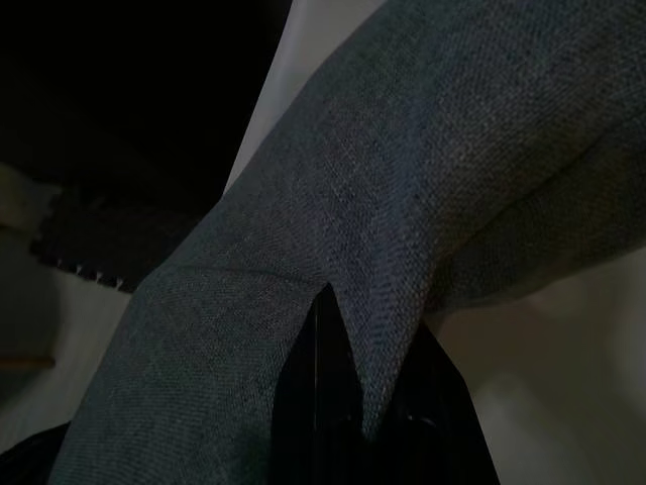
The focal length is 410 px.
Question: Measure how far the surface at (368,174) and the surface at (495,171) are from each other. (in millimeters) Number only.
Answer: 27

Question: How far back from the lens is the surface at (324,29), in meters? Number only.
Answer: 0.309

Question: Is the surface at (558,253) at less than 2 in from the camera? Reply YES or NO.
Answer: NO

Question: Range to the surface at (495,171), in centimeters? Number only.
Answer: 6.6

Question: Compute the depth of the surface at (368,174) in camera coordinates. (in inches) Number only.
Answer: 3.4

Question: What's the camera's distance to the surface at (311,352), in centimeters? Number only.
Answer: 7.8

